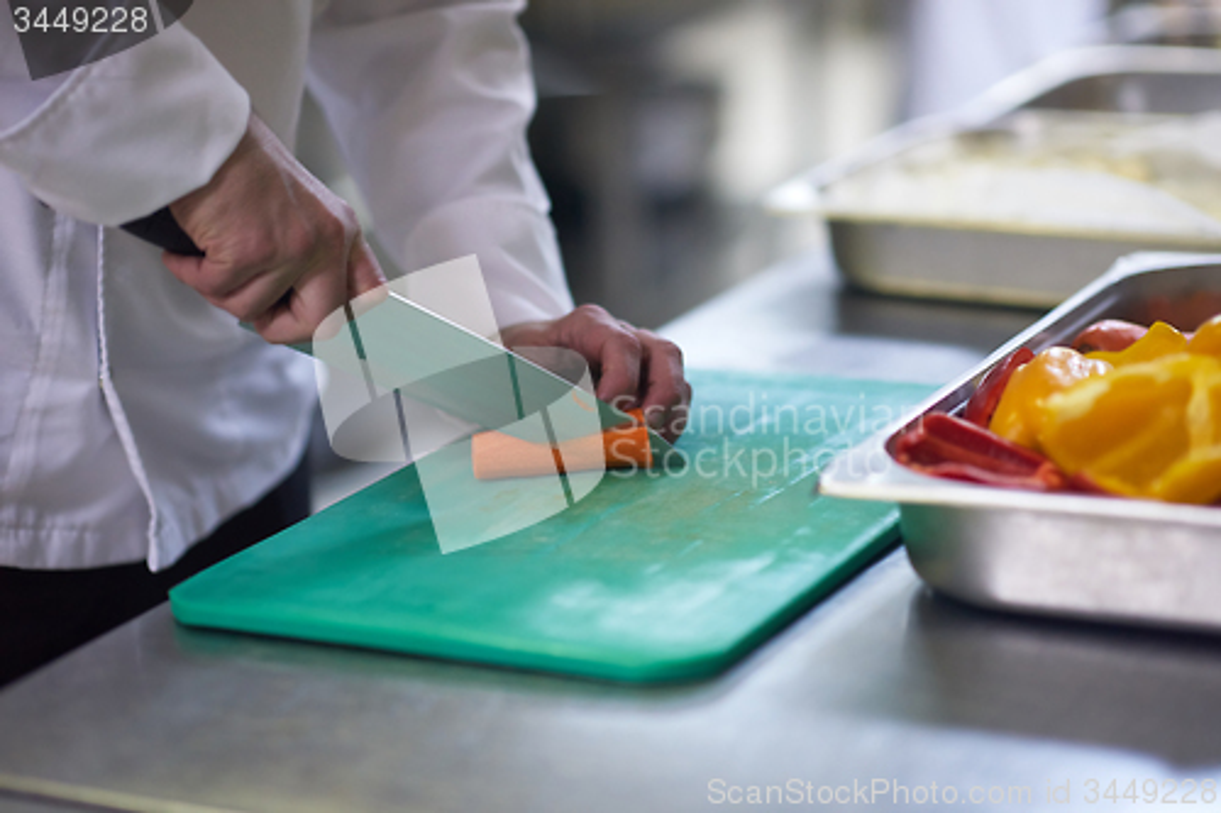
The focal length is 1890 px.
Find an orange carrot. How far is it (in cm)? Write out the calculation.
Pixel: (562, 455)
Opposite edges: (472, 460), (648, 445)
Apparent size = √((648 - 472)² + (460 - 445)²) = 177 px
Physical size ≈ 9.7 cm
Depth = focal length · physical size / apparent size = 1890 · 9.7 / 177 = 103.6 cm
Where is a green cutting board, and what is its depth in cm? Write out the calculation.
Pixel: (589, 555)
Opposite edges: (186, 621), (890, 511)
Apparent size = √((890 - 186)² + (621 - 511)²) = 713 px
Physical size ≈ 34.5 cm
Depth = focal length · physical size / apparent size = 1890 · 34.5 / 713 = 91.5 cm
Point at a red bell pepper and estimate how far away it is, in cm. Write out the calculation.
Pixel: (975, 455)
Opposite edges: (899, 438), (1068, 479)
Apparent size = √((1068 - 899)² + (479 - 438)²) = 174 px
Physical size ≈ 7.9 cm
Depth = focal length · physical size / apparent size = 1890 · 7.9 / 174 = 85.8 cm
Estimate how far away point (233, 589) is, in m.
0.912
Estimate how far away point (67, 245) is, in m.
1.066
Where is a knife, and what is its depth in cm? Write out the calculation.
Pixel: (438, 360)
Opposite edges: (125, 228), (672, 452)
Apparent size = √((672 - 125)² + (452 - 228)²) = 591 px
Physical size ≈ 31.4 cm
Depth = focal length · physical size / apparent size = 1890 · 31.4 / 591 = 100.4 cm
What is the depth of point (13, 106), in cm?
95.3
